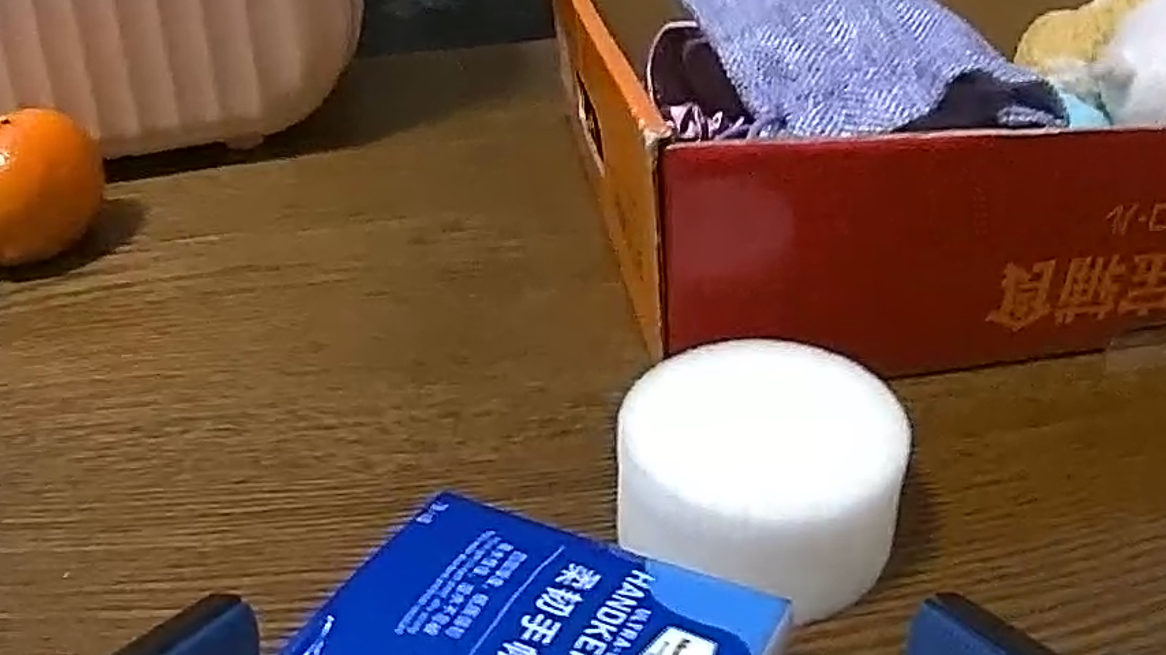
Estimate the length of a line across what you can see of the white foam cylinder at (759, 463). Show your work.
True span ≈ 5.9 cm
Edges: (622, 405), (894, 520)
Span in pixels = √((894 − 622)² + (520 − 405)²) = 295 px
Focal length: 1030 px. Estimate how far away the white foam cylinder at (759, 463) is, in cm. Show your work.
Distance = focal length × true span ÷ span in pixels = 1030 × 5.9 ÷ 295 = 20.6 cm
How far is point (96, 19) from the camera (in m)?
0.362
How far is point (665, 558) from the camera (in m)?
0.196
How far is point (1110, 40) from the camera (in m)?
0.324
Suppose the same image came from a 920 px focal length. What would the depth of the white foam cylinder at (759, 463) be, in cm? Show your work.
Distance = focal length × true span ÷ span in pixels = 920 × 5.9 ÷ 295 = 18.4 cm
